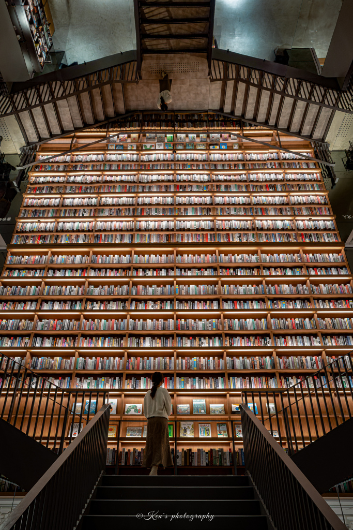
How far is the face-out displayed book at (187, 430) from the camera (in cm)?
442.6
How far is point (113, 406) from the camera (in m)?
4.605
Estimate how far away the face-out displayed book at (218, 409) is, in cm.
454.7
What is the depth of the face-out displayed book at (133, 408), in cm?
457.8
